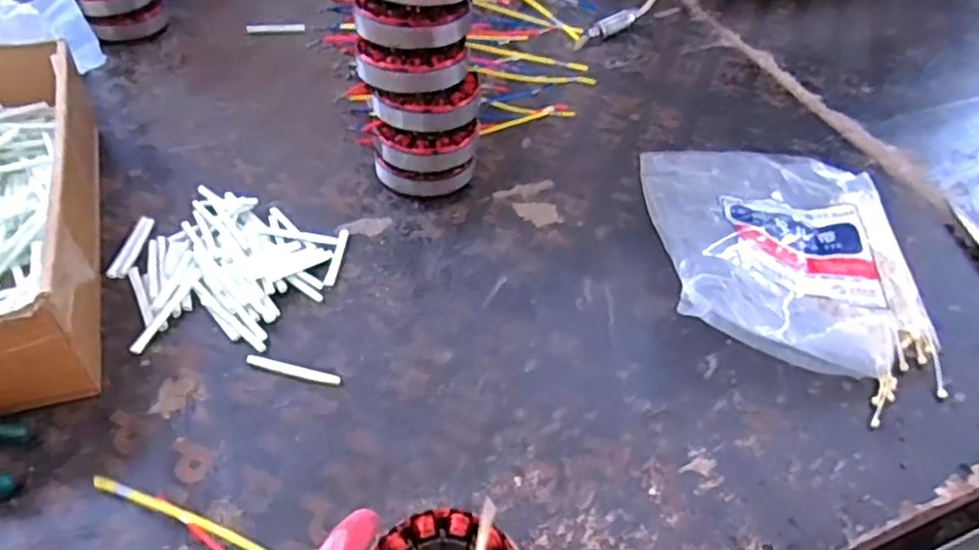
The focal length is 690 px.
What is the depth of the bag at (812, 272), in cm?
54.4
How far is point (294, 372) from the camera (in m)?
0.466
